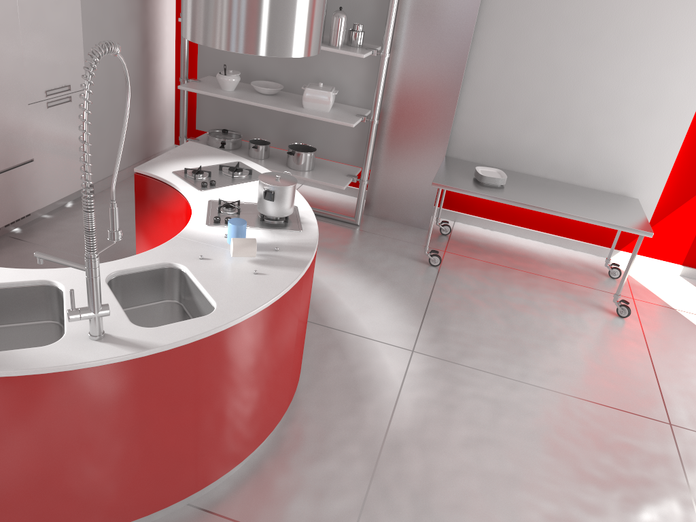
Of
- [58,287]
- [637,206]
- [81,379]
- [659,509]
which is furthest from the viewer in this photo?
[637,206]

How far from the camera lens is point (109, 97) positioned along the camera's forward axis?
4.86m

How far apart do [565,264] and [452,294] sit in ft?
4.37

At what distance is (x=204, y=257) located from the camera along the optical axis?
2536 millimetres

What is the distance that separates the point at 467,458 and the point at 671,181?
3.29 meters

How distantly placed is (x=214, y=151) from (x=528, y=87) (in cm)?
249

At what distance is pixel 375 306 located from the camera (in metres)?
4.07

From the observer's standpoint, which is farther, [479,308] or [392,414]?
[479,308]

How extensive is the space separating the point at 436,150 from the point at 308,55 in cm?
245

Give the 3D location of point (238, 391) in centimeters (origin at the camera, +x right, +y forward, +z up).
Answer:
(-43, 237, -52)

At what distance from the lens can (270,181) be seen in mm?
2854

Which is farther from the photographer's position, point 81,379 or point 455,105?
point 455,105

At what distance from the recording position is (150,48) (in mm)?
5241

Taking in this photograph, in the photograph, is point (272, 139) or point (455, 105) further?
point (272, 139)

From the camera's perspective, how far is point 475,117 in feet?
15.9

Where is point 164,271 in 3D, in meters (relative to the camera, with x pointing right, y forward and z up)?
(-0.75, 2.47, -0.04)

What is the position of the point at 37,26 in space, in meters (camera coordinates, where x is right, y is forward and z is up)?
(-2.04, 3.95, 1.53)

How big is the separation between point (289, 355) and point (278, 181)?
0.82 metres

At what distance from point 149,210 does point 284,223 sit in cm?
92

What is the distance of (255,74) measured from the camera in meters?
5.20

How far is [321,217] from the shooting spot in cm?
522

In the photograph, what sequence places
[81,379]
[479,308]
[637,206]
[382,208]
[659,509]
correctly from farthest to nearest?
[382,208] → [637,206] → [479,308] → [659,509] → [81,379]

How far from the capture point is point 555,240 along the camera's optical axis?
17.7 feet
